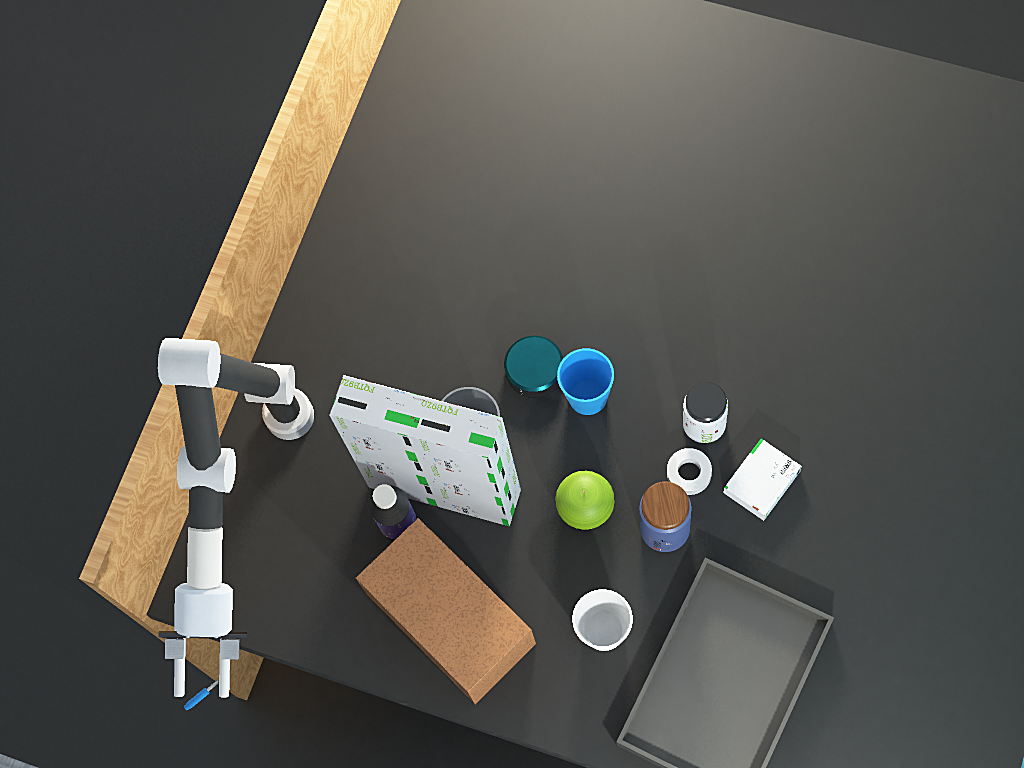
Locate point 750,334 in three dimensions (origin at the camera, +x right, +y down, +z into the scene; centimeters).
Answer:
(34.2, -7.1, 253.6)

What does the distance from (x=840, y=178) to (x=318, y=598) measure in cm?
97.6

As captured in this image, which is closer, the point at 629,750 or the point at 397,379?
the point at 629,750

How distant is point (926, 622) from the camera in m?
2.38

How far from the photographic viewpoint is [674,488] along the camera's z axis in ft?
7.66

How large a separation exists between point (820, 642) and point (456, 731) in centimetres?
89.4

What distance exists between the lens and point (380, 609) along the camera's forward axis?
2.44 m

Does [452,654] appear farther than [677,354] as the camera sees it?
No

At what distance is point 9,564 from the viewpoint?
3204 millimetres

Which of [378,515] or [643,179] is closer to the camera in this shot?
[378,515]

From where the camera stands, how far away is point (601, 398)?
243.3 cm

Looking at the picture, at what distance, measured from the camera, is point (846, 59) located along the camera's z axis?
2.67m

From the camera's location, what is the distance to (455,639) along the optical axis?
2.32m

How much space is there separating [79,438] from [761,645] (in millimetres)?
1468

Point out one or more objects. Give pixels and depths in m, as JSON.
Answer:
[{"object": "box", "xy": [446, 610], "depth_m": 2.335}, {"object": "bottle", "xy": [391, 510], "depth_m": 2.361}]

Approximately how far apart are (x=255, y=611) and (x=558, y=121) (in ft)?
2.82

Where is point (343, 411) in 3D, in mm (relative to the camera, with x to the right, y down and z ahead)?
(-210, 34, 2198)

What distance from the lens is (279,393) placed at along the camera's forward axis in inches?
93.88
